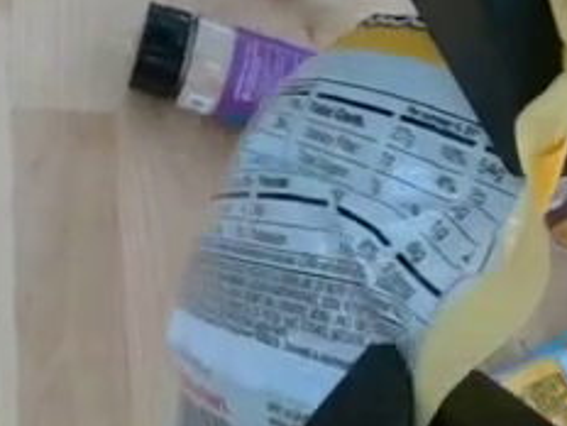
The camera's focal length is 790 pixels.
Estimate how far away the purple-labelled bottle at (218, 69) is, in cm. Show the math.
Real size ≈ 4.3 cm
Edge pixels: (205, 113), (232, 27)
Size in pixels = √((232 - 205)² + (113 - 27)²) = 90 px
Depth = focal length × real size / size in pixels = 790 × 4.3 / 90 = 37.7 cm
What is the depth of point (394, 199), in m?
0.112
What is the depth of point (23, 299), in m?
0.348
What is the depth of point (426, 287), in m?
0.105
